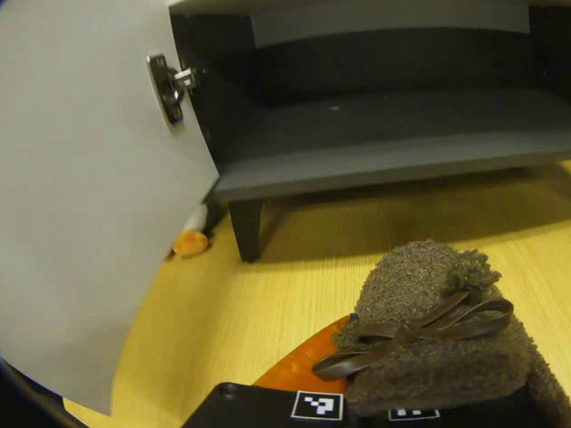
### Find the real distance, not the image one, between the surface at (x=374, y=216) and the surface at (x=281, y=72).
0.321 m

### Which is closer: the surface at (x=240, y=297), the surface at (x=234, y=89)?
The surface at (x=240, y=297)

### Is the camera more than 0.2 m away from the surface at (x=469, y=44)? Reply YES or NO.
YES

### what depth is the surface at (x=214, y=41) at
0.299 m

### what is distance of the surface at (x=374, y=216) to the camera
0.351 m

